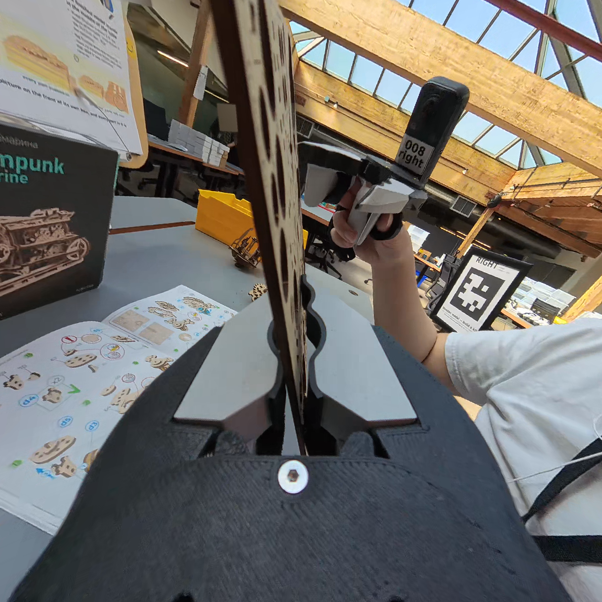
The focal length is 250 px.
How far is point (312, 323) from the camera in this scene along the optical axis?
0.10 m

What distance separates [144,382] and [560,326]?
0.49 m

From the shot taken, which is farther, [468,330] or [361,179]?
[468,330]

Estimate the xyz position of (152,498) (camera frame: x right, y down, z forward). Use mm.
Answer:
(-28, 37, 47)

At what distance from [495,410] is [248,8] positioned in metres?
0.40

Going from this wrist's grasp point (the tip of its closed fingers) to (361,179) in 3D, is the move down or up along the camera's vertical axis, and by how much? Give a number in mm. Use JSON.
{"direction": "up", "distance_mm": 125}

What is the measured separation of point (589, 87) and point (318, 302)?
7056 millimetres

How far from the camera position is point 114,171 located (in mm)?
273

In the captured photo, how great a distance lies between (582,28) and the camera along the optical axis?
3.81 meters

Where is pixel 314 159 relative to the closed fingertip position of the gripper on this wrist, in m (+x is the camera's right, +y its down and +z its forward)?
(0.014, -0.118, 0.083)

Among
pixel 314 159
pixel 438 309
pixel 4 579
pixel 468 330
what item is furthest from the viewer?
pixel 438 309

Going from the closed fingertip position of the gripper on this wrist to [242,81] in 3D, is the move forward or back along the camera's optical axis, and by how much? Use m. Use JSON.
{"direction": "back", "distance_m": 0.120}

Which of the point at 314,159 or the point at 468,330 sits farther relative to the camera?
the point at 468,330

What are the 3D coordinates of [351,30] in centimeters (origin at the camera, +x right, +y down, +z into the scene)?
(69.1, -367.4, 342.8)

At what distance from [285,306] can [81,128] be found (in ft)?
1.62

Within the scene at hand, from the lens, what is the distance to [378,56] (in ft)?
11.49

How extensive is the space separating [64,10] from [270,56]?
51.6 cm

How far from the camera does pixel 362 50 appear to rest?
11.528 feet

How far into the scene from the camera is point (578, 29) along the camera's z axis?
3836 millimetres

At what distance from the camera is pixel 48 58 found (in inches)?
12.44

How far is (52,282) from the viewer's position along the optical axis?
267 millimetres

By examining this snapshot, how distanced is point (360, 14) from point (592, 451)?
5062 millimetres

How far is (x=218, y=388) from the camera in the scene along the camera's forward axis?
72 millimetres

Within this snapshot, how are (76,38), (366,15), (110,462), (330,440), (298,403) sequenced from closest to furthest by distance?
1. (110,462)
2. (298,403)
3. (330,440)
4. (76,38)
5. (366,15)

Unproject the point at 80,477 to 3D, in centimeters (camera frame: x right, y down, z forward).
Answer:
(-14.5, 11.6, 16.6)

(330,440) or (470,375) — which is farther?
(470,375)

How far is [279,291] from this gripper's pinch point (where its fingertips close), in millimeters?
93
